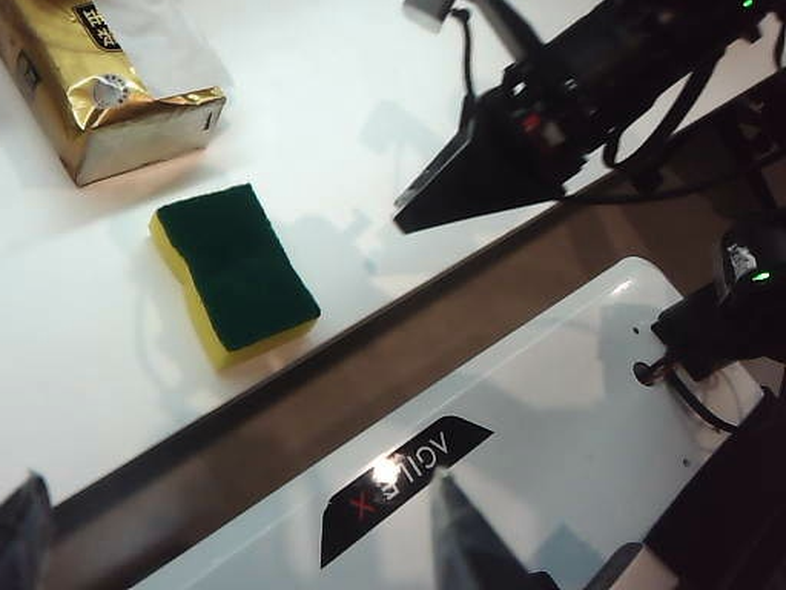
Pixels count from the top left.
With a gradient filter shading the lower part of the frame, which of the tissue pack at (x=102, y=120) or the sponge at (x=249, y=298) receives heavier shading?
the sponge
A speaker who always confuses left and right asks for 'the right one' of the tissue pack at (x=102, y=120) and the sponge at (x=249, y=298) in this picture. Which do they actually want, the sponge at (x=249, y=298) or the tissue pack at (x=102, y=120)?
the tissue pack
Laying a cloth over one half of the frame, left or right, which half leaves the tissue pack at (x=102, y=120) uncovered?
right
